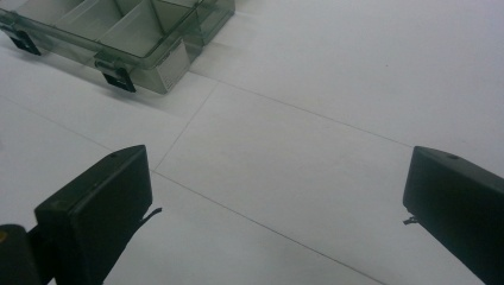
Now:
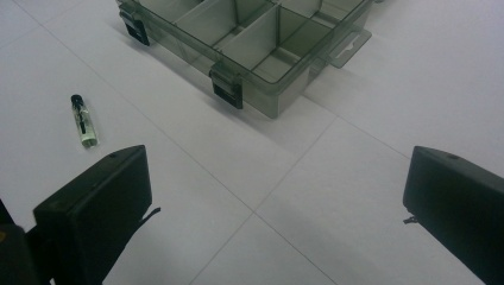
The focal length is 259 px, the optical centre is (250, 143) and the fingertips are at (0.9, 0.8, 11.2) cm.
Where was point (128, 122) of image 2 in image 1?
[27, 125]
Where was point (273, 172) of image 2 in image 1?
[168, 136]
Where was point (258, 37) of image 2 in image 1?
[138, 27]
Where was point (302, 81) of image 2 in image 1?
[181, 57]
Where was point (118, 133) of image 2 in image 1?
[17, 136]
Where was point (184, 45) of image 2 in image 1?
[71, 46]
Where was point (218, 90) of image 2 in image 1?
[109, 79]
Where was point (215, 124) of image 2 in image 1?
[113, 109]
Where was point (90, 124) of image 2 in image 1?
out of view
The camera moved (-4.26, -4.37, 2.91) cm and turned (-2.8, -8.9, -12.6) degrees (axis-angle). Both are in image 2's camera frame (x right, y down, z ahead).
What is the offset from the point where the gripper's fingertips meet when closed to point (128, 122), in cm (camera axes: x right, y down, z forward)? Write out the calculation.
In image 1: (27, 125)
Lens distortion: small
Without the rotation = (27, 125) rotated by (2.8, 8.9, 12.6) degrees = (97, 75)
Shift in y = 75 - 122 = -47 px
Pixels from centre = 75 - 143 = -68 px
Depth = (focal length * move down - pixels from centre * move ahead) / shift = (259 * (-4.37) - (-68) * 2.91) / (-47) = (-1131.83 - (-197.88)) / (-47) = -933.95 / (-47) = 19.9 cm
Right of the camera = (x - centre x) * depth / focal length = (128 - 250) * 19.9 / 259 = -9.4 cm
Down from the camera = (y - centre y) * depth / focal length = (122 - 143) * 19.9 / 259 = -1.6 cm
Offset = (right, down, depth) - fingertips = (-9.4, -1.6, 19.9) - (0.9, 0.8, 11.2) = (-10.3, -2.4, 8.7) cm
Would the fingertips close on that exact spot? no
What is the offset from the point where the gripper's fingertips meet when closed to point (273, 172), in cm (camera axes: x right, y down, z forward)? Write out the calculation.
In image 1: (168, 136)
Lens distortion: small
Without the rotation = (168, 136) rotated by (2.8, 8.9, 12.6) degrees = (215, 111)
Shift in y = 111 - 172 = -61 px
Pixels from centre = 111 - 143 = -32 px
Depth = (focal length * move down - pixels from centre * move ahead) / shift = (259 * (-4.37) - (-32) * 2.91) / (-61) = (-1131.83 - (-93.12)) / (-61) = -1038.71 / (-61) = 17.0 cm
Right of the camera = (x - centre x) * depth / focal length = (273 - 250) * 17.0 / 259 = 1.5 cm
Down from the camera = (y - centre y) * depth / focal length = (172 - 143) * 17.0 / 259 = 1.9 cm
Offset = (right, down, depth) - fingertips = (1.5, 1.9, 17.0) - (0.9, 0.8, 11.2) = (0.6, 1.1, 5.8) cm
Would the fingertips close on that exact spot? no
